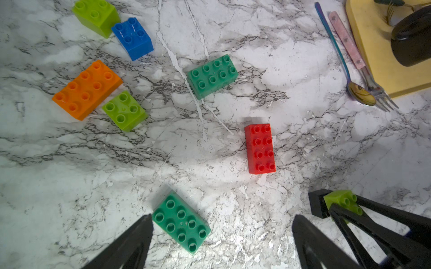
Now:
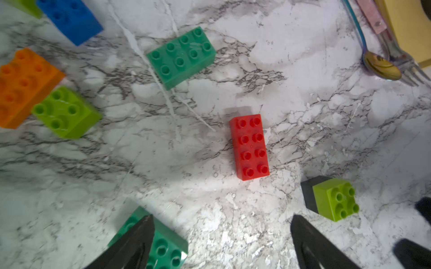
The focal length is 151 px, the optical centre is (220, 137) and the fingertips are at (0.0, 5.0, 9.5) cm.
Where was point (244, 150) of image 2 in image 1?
[257, 150]
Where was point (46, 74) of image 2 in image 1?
[112, 80]
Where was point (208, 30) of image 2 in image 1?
[231, 56]
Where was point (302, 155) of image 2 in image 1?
[300, 159]
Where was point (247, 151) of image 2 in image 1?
[259, 151]
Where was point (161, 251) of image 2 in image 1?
[191, 224]
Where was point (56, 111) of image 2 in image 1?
[121, 109]
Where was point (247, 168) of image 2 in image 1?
[258, 164]
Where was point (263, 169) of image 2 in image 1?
[271, 166]
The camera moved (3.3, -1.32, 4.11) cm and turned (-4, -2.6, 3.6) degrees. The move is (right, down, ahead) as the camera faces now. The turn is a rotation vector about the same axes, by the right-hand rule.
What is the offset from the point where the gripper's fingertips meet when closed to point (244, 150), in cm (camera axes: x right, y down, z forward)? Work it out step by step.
Same point in image 1: (257, 150)
Lens distortion: small
Corrected for the turn = (257, 150) rotated by (4, 2.6, -3.6) degrees = (265, 137)
Disparity in x = 265 - 244 = 21 px
Pixels from centre = 265 - 220 = 45 px
Depth = (focal length · move right - pixels from centre · move ahead) / disparity = (151 · 3.3 - 45 · 4.11) / 21 = (498.3 - 184.95) / 21 = 313.35 / 21 = 14.9 cm
Right of the camera ≈ 2.5 cm
Down from the camera ≈ 1.2 cm
Offset = (right, down, depth) - fingertips = (2.5, 1.2, 14.9) - (0.0, 5.0, 9.5) = (2.5, -3.8, 5.4) cm
Between the fingers? no
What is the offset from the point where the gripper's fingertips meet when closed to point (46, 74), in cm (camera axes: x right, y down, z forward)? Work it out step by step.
Same point in image 1: (112, 80)
Lens distortion: small
Corrected for the turn = (112, 80) rotated by (4, 2.6, -3.6) degrees = (116, 76)
Disparity in x = 116 - 46 = 70 px
Pixels from centre = 116 - 220 = -104 px
Depth = (focal length · move right - pixels from centre · move ahead) / disparity = (151 · 3.3 - (-104) · 4.11) / 70 = (498.3 - (-427.44)) / 70 = 925.74 / 70 = 13.2 cm
Right of the camera ≈ -15.2 cm
Down from the camera ≈ -5.2 cm
Offset = (right, down, depth) - fingertips = (-15.2, -5.2, 13.2) - (0.0, 5.0, 9.5) = (-15.2, -10.2, 3.7) cm
Between the fingers? no
